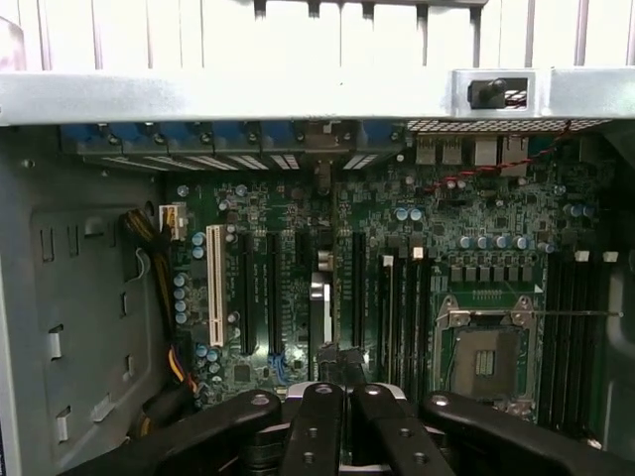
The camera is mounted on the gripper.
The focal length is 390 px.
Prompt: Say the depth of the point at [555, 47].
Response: 28.7 cm.

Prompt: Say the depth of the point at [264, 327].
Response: 28.9 cm.

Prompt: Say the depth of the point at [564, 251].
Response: 26.9 cm.

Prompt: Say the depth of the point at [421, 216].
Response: 28.1 cm.

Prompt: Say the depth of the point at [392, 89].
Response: 12.7 cm.

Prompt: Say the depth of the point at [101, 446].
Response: 20.2 cm.

